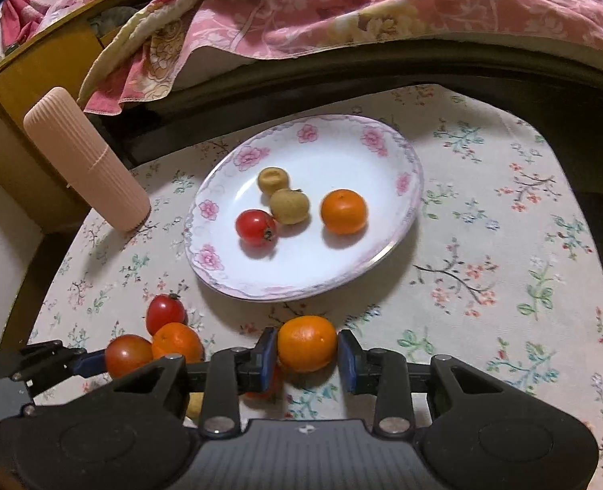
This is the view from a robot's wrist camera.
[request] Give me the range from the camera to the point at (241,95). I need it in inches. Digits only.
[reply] 11.2
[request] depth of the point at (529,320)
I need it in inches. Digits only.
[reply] 5.2
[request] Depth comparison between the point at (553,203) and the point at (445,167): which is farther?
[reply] point at (445,167)
